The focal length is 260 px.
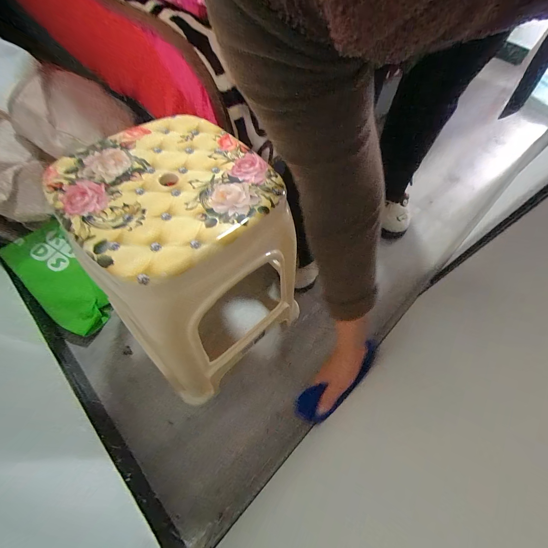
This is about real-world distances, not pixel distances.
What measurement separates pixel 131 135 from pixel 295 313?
0.560m

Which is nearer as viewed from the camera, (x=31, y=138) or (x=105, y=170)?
(x=105, y=170)

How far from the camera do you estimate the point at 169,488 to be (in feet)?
1.769

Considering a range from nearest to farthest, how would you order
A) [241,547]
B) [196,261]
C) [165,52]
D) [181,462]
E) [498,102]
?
1. [196,261]
2. [241,547]
3. [165,52]
4. [181,462]
5. [498,102]

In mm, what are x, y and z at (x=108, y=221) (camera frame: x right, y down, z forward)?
(-203, -65, 321)

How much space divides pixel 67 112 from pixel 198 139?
49.0 cm

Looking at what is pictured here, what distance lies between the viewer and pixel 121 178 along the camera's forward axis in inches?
14.07

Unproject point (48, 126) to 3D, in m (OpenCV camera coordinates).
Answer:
(-0.559, -0.365, 0.647)

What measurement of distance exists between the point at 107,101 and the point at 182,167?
65.4cm

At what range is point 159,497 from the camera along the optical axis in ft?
1.725

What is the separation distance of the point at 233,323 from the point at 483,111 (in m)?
2.360

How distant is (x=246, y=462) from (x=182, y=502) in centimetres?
14.4

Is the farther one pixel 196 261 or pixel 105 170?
pixel 105 170

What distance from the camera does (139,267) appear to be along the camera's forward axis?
28.7 cm

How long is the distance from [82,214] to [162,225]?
0.103 m

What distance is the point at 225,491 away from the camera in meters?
0.564

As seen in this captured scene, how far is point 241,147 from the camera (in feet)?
1.344

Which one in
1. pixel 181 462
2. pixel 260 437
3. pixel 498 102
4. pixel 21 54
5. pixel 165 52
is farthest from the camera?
pixel 498 102

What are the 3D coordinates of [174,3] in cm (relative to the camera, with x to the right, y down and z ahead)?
(-18.0, -49.1, 47.4)

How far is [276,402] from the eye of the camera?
669 millimetres

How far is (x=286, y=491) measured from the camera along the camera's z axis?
0.444 m

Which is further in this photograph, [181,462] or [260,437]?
[260,437]

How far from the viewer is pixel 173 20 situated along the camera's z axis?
0.471m
